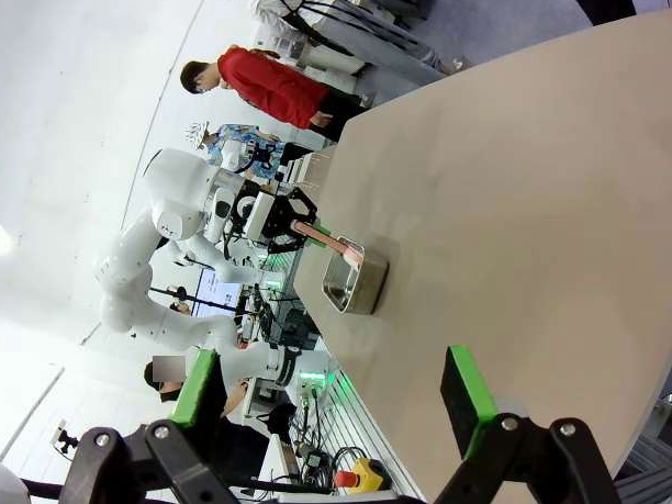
The camera is separated from the point at (41, 144) by 379 cm.
Of the point at (451, 284) and the point at (36, 416), the shallower in depth is the point at (451, 284).
The camera is separated from the point at (324, 22) by 198 cm.
Between the point at (292, 277) and the point at (114, 65), the one lying at greater depth is the point at (114, 65).
Along the camera's viewing axis, the point at (74, 209) is 403 cm out.
The point at (74, 209) and the point at (292, 277) sit about 347 cm from each other.
